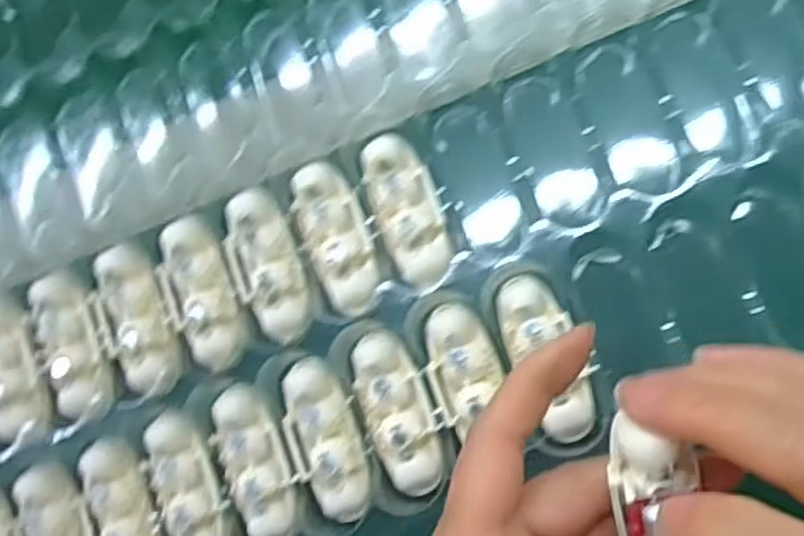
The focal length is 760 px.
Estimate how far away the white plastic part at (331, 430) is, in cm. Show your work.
Edge pixels: (298, 360), (358, 520)
Real size ≈ 6.7 cm
Size in the image = √((358 - 298)² + (520 - 360)²) = 171 px
Depth = focal length · real size / size in the image = 760 · 6.7 / 171 = 29.8 cm
